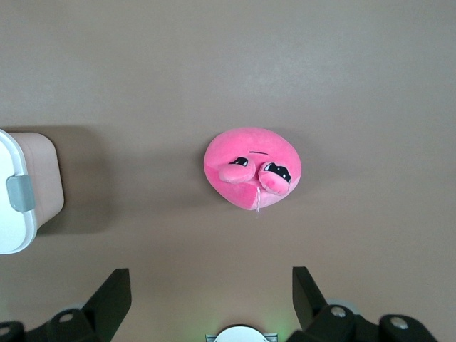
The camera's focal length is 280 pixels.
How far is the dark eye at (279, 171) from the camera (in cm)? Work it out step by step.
Actual span ≈ 4.6 cm
Endpoints: (267, 165), (291, 177)
Span in the image = √((291 − 267)² + (177 − 165)²) = 27 px
Depth = focal length × actual span ÷ span in the image = 280 × 4.6 ÷ 27 = 47.7 cm
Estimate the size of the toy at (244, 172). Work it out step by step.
Actual span ≈ 15.8 cm
Endpoints: (222, 195), (281, 136)
Span in the image = √((281 − 222)² + (195 − 136)²) = 83 px
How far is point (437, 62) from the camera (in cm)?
54.4
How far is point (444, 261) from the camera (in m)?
0.641
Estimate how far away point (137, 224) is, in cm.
64.9
